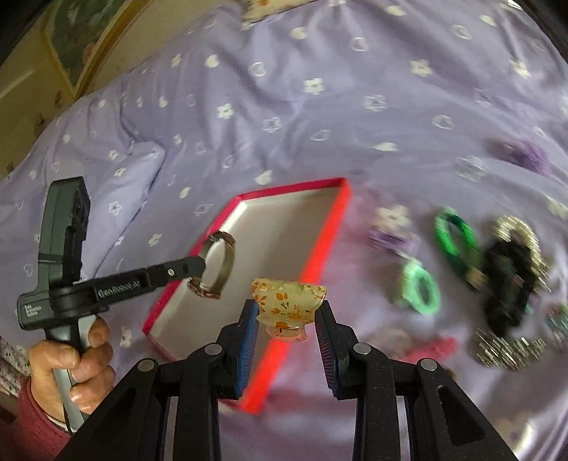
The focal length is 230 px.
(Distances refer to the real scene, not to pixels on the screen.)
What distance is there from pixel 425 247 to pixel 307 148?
11.96 inches

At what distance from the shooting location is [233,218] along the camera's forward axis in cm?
39.8

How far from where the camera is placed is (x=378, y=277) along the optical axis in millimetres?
201

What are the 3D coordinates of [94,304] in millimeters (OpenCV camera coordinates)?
(-119, 43, 100)

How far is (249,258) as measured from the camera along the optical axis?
306mm

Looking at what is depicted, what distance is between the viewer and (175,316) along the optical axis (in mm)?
285

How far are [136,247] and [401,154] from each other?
0.610m

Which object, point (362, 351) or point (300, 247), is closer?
point (362, 351)

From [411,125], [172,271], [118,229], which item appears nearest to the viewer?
[172,271]

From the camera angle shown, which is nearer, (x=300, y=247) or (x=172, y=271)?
(x=172, y=271)

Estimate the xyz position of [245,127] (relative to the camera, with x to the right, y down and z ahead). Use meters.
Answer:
(-0.096, -0.259, 0.527)

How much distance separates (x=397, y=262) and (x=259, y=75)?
1.635ft

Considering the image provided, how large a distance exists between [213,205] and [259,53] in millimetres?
384

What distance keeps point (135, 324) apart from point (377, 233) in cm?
38.2

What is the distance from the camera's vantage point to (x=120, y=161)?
0.716 metres

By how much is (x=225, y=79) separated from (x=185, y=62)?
0.158m

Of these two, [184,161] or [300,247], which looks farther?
[184,161]

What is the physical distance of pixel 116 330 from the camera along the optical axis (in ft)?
0.992

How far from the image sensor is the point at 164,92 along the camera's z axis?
1.816 feet

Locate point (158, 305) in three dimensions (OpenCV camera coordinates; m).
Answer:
(-0.182, 0.105, 0.280)

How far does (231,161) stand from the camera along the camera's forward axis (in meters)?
0.532

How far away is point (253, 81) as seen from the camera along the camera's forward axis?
461 millimetres

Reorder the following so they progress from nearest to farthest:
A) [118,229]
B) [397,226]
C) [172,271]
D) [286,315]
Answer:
[286,315] → [172,271] → [397,226] → [118,229]
